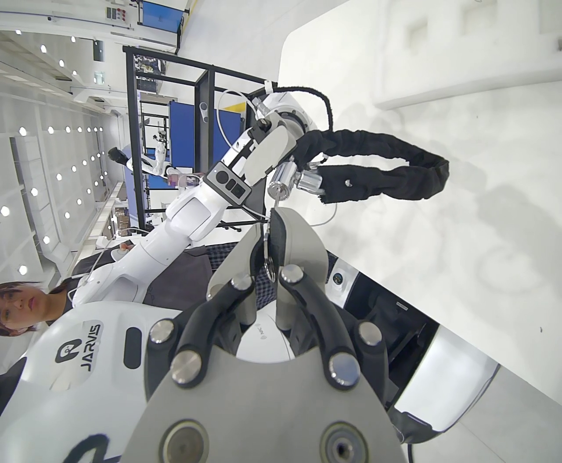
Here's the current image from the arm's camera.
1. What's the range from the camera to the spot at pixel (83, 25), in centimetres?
Roughly 351.0 cm.
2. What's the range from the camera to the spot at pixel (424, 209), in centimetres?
Roughly 36.5 cm.
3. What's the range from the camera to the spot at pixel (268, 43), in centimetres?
Roughly 182.5 cm.
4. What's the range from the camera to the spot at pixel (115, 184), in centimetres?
Roughly 595.4 cm.
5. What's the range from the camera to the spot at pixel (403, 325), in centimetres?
Roughly 71.8 cm.
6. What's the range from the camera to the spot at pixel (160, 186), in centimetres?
Roughly 367.7 cm.
